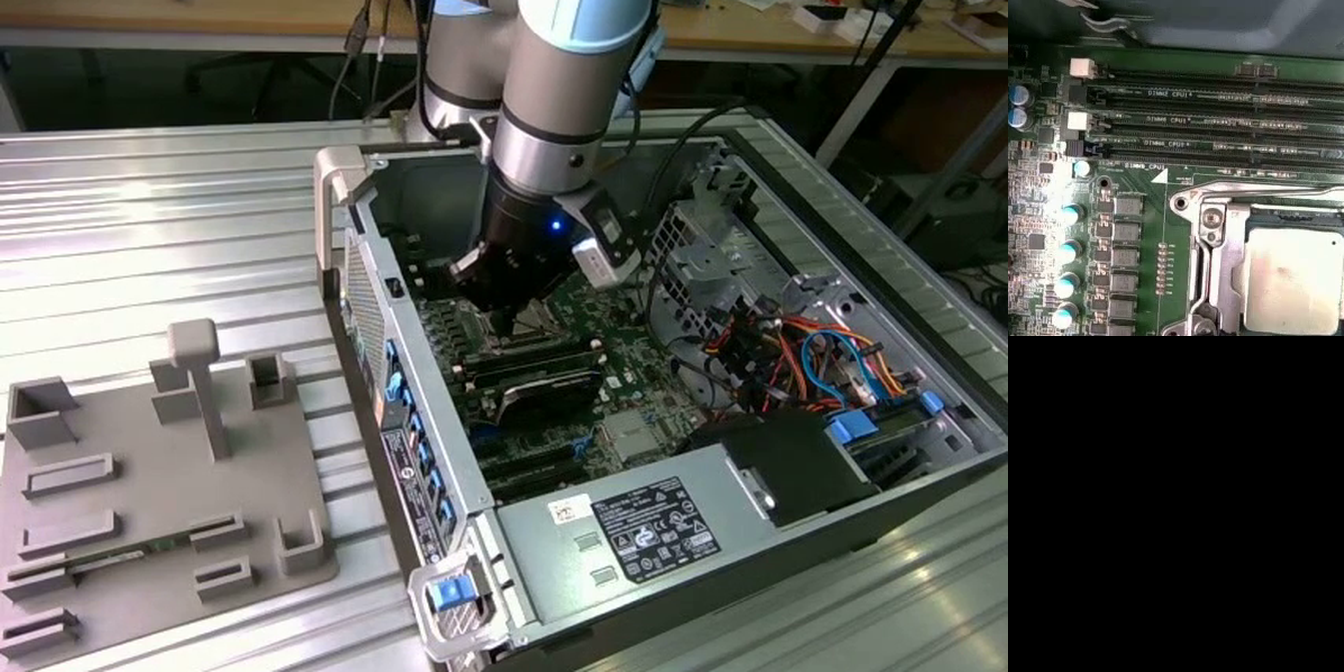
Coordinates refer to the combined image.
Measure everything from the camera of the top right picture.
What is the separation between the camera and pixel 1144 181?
18.4 centimetres

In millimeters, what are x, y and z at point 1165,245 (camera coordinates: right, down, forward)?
(-4, 32, 184)

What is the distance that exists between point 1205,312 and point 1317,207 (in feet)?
0.207

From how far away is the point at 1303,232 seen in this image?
0.176 meters

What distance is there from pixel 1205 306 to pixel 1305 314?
40 mm

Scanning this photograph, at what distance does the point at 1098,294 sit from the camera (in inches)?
7.23

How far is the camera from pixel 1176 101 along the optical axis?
183 mm

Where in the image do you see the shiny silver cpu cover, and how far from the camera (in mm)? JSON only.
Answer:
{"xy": [1291, 208], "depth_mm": 179}

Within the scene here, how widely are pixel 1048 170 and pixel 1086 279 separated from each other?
4.8cm

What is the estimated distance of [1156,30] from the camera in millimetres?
176

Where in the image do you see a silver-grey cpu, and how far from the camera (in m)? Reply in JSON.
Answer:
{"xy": [1296, 282], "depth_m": 0.176}

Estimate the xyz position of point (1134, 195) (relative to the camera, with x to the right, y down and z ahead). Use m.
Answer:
(-0.017, 0.011, 0.183)

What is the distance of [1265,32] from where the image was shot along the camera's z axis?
6.62 inches

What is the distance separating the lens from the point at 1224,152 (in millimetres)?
183

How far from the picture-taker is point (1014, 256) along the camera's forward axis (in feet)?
0.603

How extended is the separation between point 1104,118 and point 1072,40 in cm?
4.1
